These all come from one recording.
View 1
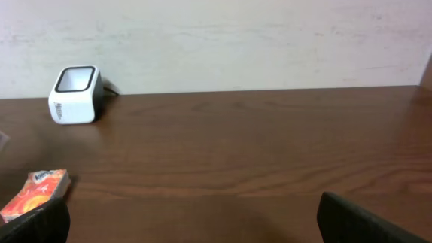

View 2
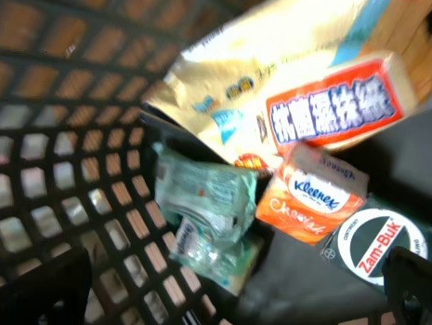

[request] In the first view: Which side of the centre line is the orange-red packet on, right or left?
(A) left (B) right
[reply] A
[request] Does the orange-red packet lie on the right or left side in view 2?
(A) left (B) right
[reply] B
